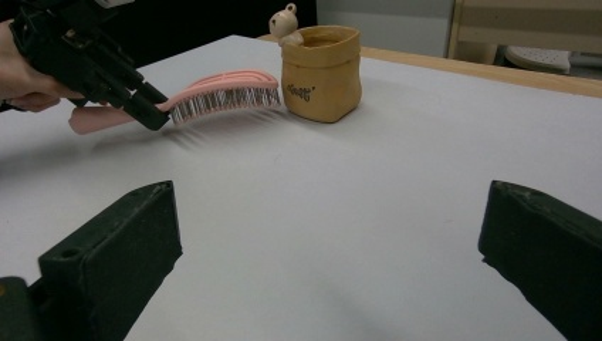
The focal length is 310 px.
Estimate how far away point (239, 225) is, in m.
0.219
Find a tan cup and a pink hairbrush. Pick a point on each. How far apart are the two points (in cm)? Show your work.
Tan cup: pixel (320, 84), depth ~ 28.7 cm
Pink hairbrush: pixel (239, 88), depth ~ 31.8 cm
Difference in the image plane ~ 8.2 cm
Depth difference = 31.8 - 28.7 = 3.1 cm
Total distance = sqrt(difference in the image plane**2 + depth difference**2) = sqrt(8.2**2 + 3.1**2) = 8.8 cm
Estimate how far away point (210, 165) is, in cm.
28.4
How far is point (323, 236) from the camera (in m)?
0.201
